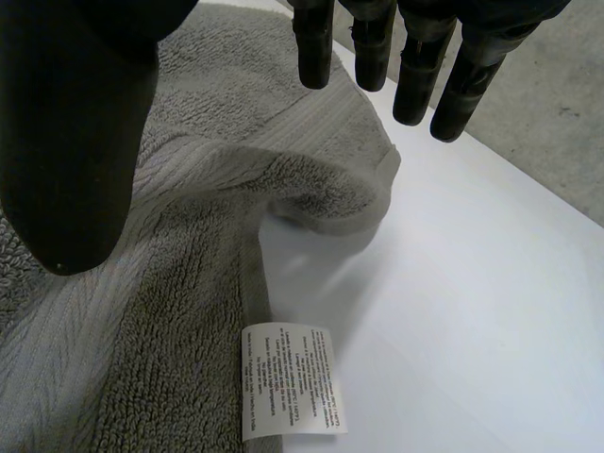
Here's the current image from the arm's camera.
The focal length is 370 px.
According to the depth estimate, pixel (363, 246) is 26 cm from the camera.
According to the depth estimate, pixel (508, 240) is 38 cm from the camera.
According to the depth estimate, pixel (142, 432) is 13 cm from the camera.
